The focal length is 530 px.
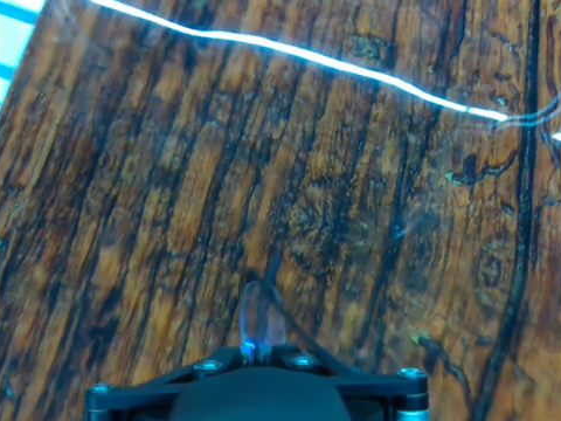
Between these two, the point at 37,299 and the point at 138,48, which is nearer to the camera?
the point at 37,299

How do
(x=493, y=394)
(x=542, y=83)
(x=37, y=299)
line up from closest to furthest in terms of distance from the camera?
(x=37, y=299), (x=493, y=394), (x=542, y=83)

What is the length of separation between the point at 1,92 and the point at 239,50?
0.150m

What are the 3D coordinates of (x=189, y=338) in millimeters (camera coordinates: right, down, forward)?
(-53, 75, 305)

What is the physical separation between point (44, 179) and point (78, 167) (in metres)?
0.021

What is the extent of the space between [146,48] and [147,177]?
85 millimetres

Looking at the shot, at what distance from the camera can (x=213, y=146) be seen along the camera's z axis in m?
0.331

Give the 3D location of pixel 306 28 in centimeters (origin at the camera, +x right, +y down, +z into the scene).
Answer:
(1.7, -12.1, 35.5)

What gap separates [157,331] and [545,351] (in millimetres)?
236

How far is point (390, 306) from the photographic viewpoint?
0.324 metres

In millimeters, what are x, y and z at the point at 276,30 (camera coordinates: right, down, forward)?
(-3, -119, 352)

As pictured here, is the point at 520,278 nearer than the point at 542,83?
Yes

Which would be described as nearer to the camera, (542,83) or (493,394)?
(493,394)

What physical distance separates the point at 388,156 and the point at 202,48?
0.139m

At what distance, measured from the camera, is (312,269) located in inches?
12.69

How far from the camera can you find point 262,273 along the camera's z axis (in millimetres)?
318

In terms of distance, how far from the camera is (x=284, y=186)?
13.03 inches

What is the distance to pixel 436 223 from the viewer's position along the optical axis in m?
0.338

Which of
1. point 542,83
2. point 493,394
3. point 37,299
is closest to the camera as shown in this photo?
point 37,299

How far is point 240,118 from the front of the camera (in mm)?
337

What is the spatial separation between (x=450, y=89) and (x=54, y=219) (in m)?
0.266

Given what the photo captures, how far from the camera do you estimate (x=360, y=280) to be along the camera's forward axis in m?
0.325

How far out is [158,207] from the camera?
0.319 metres
